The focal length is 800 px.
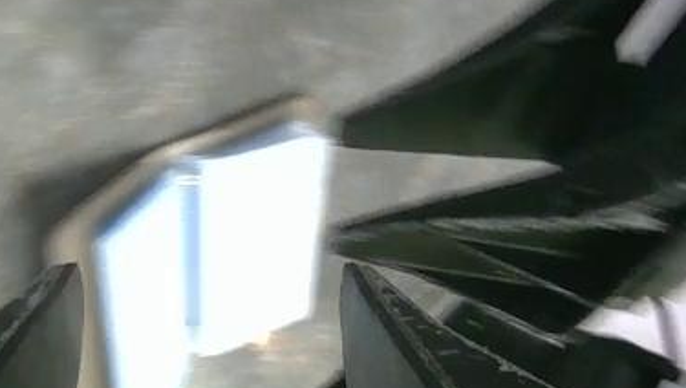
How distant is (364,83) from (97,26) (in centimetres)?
17.6

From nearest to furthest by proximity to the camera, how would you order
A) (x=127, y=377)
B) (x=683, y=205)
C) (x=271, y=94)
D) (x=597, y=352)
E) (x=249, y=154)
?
(x=683, y=205), (x=127, y=377), (x=249, y=154), (x=271, y=94), (x=597, y=352)

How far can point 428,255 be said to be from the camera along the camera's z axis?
0.815 feet

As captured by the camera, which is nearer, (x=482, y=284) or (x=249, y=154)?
(x=482, y=284)

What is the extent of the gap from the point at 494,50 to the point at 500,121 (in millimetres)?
30

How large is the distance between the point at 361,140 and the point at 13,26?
123 millimetres

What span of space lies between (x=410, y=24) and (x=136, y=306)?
221 mm

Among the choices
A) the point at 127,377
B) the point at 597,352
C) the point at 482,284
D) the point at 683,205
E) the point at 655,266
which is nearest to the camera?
the point at 683,205

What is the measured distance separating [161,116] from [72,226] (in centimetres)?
5.5

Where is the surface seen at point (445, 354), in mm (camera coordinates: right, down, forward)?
(12, 20, 103)

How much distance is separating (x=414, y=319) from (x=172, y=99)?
0.198 metres

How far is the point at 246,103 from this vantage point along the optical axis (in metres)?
0.330

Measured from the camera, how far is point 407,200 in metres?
0.489

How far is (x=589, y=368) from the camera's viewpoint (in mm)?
537

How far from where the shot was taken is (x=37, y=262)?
0.865 feet

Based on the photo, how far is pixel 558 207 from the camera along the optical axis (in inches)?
8.51

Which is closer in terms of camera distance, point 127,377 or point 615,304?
point 615,304

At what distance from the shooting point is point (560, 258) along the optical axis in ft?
0.776

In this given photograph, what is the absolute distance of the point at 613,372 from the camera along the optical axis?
531 millimetres

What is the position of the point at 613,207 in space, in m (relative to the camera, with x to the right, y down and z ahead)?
(0.065, 0.003, 0.206)

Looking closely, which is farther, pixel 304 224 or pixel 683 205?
pixel 304 224

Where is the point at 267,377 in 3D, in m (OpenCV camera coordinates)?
(-0.041, 0.097, 0.421)

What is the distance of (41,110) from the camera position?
0.802ft
